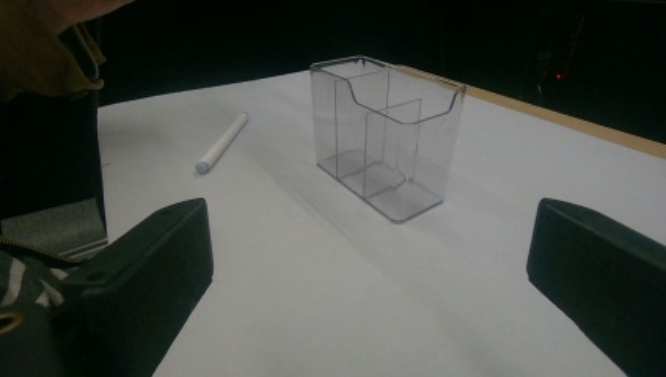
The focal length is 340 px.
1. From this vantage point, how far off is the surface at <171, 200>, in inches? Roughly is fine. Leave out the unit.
12
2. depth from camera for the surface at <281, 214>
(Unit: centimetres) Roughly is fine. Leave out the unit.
29
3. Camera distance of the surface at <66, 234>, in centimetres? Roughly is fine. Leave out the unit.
123
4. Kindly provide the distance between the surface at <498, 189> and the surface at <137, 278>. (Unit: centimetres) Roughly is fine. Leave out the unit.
32
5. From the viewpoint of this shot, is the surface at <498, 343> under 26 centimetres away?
Yes.
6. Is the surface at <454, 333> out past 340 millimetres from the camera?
No.
